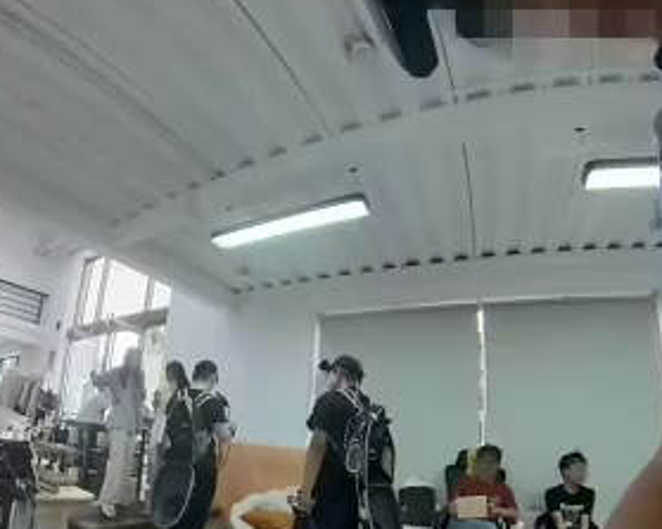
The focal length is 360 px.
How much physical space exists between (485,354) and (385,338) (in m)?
0.97

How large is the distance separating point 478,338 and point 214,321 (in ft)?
10.00

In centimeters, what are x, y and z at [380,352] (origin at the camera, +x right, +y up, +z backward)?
(53.2, -87.4, -371.3)

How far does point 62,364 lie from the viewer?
13.882 ft

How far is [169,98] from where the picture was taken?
1872 millimetres

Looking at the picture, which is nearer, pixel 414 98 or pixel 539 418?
pixel 414 98

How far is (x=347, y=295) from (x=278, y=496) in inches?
87.35

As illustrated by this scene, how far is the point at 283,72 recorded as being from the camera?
183.4cm

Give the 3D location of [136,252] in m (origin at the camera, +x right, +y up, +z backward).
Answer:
(-1.782, 0.188, -3.077)

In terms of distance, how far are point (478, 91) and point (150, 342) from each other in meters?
4.64

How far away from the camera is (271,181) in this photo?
96.80 inches

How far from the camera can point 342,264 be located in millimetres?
3830

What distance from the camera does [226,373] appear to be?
409.3 cm

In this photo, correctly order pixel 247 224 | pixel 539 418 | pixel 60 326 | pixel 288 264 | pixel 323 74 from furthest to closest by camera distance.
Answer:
pixel 60 326
pixel 288 264
pixel 539 418
pixel 247 224
pixel 323 74

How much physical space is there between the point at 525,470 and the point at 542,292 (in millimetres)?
1563

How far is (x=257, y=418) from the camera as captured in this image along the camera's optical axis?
3.76 m

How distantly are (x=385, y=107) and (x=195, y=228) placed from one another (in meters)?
1.90

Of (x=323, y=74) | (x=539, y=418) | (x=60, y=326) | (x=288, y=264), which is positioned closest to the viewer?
(x=323, y=74)

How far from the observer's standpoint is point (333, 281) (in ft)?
13.30

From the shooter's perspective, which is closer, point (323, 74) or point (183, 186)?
point (323, 74)

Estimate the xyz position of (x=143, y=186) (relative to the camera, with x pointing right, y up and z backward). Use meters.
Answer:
(-1.353, 0.658, -2.510)

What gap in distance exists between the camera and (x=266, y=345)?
4055 mm
